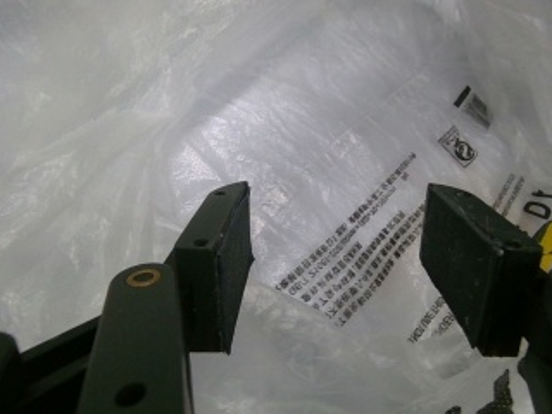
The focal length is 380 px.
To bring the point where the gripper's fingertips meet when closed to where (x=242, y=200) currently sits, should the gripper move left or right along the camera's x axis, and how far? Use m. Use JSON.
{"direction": "left", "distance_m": 0.026}

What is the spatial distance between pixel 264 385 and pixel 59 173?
4.12 inches

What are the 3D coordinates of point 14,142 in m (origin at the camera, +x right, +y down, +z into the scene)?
(-0.093, -0.023, 0.140)

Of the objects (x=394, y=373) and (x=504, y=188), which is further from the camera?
(x=504, y=188)

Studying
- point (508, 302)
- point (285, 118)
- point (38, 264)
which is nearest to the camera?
point (508, 302)

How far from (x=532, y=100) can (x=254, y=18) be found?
0.610 ft

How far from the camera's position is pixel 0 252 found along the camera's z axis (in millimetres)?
124

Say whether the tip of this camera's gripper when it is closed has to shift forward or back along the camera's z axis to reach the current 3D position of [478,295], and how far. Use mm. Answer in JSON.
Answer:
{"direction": "back", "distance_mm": 34}

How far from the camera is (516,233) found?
75mm

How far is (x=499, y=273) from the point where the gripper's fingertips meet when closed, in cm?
4.9

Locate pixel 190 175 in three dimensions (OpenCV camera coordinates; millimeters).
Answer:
(-34, -13, 153)

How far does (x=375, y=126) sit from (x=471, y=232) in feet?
0.411

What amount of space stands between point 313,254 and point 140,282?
0.094 metres

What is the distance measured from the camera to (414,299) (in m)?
0.159

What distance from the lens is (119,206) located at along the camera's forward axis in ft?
0.462

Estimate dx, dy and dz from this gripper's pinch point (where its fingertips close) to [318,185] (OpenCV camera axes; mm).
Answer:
(2, -12, 59)

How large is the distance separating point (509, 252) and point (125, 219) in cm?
12.2

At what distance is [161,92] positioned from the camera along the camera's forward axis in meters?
0.166

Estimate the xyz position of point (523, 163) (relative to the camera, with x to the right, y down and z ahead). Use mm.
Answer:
(151, -27, 218)

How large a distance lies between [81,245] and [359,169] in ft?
0.398

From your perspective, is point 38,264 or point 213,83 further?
point 213,83

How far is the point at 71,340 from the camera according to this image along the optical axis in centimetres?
6.6

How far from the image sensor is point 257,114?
176 millimetres

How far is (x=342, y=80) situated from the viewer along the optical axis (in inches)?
7.95

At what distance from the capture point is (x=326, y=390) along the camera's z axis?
5.14 inches

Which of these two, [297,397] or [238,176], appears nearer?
[297,397]

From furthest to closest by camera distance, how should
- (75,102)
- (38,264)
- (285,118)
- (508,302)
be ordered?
(285,118) → (75,102) → (38,264) → (508,302)
